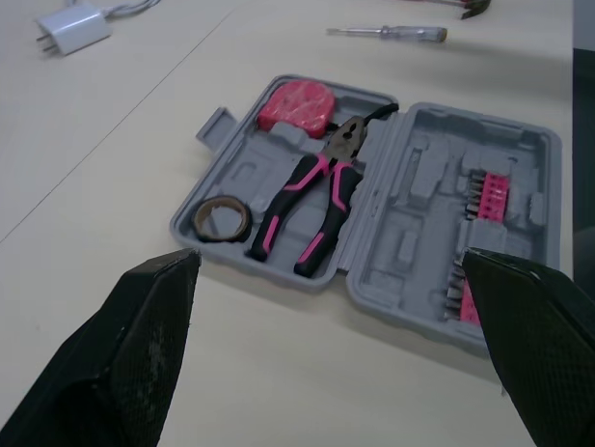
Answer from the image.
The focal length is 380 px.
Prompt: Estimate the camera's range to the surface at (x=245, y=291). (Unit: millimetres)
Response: In this image, the depth of the surface at (x=245, y=291) is roughly 248 mm.

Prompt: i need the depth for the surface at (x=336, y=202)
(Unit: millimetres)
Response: From where the picture was taken, the surface at (x=336, y=202) is about 265 mm away.

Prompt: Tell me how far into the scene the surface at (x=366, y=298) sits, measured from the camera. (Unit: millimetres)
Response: The z-distance from the camera to the surface at (x=366, y=298) is 218 mm.

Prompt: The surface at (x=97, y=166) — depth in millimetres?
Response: Relative to the camera, the surface at (x=97, y=166) sits at a depth of 327 mm.

